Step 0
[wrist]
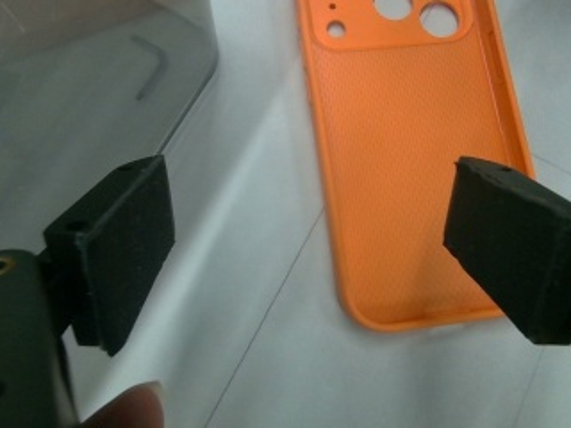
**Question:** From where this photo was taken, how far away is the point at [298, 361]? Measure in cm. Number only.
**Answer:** 13.2

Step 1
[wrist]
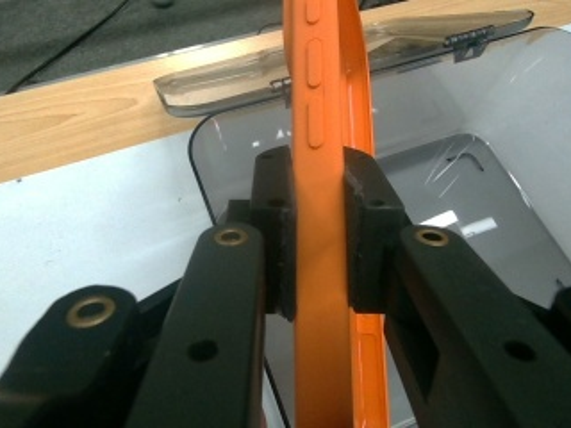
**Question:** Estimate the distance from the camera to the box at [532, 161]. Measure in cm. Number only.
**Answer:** 30.0

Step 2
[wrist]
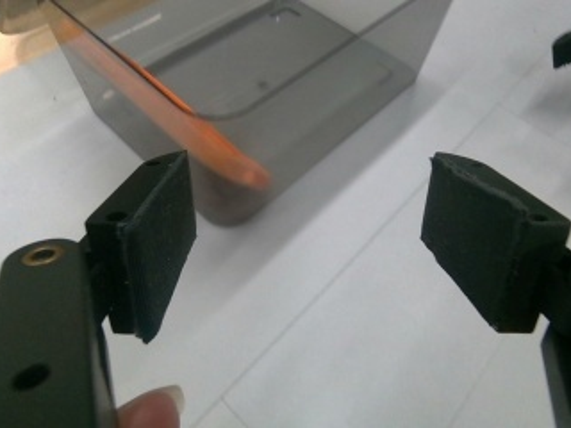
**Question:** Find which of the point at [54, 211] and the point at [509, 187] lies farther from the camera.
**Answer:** point at [54, 211]

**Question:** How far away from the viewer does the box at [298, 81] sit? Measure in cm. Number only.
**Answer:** 17.4

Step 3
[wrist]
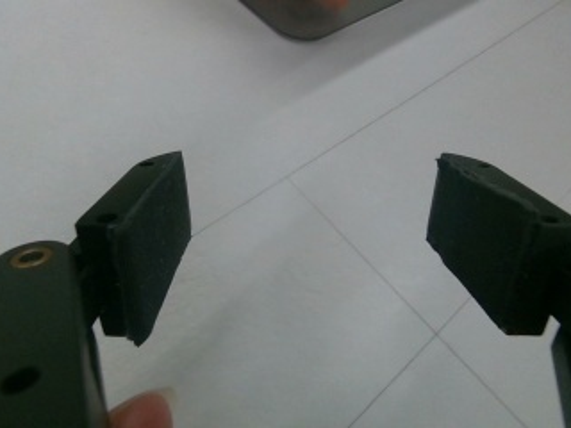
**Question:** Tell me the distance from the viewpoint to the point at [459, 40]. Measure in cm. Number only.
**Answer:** 24.8

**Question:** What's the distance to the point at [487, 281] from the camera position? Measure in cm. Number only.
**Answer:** 8.7

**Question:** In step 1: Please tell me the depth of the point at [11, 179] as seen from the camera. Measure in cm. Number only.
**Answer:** 28.0

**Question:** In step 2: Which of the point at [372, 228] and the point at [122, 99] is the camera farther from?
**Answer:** point at [372, 228]

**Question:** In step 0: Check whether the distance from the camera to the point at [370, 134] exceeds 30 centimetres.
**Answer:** no

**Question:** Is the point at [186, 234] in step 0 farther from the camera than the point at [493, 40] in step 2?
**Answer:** no

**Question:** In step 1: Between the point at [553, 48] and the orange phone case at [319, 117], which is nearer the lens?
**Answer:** orange phone case at [319, 117]

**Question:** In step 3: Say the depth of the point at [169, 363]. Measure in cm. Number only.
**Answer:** 13.2

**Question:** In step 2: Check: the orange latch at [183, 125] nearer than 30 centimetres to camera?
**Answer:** yes

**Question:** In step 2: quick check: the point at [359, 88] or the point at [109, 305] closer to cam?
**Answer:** point at [109, 305]

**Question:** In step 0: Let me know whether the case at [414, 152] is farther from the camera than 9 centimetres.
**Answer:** yes

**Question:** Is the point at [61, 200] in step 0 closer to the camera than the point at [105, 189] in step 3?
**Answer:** yes

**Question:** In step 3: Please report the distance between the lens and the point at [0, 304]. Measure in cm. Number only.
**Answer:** 6.1

